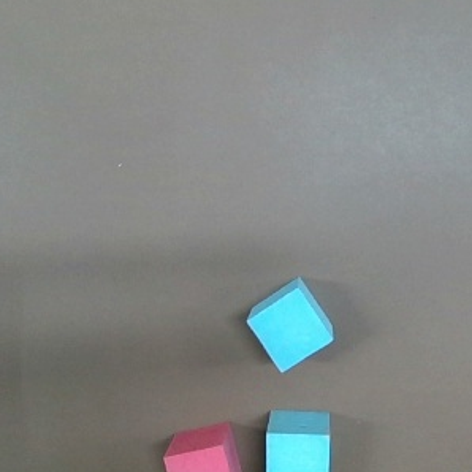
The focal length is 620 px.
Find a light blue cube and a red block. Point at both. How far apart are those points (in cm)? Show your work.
Light blue cube: at (292, 325), depth ~ 57.1 cm
Red block: at (200, 460), depth ~ 59.2 cm
Difference across the image ~ 16.0 cm
Depth difference = 59.2 - 57.1 = 2.1 cm
Total distance = sqrt(difference across the image**2 + depth difference**2) = sqrt(16.0**2 + 2.1**2) = 16.1 cm
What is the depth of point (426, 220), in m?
0.613
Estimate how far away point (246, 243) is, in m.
0.617
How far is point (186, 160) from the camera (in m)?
0.606
